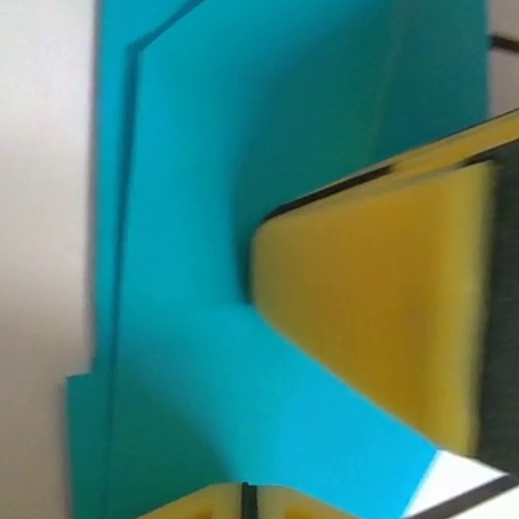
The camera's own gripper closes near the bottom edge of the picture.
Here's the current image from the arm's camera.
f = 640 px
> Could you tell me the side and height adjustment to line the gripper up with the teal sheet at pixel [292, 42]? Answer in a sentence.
Shift 0.007 m to the right and 0.062 m up.
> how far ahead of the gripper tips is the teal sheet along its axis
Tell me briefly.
0.048 m from the fingertips.
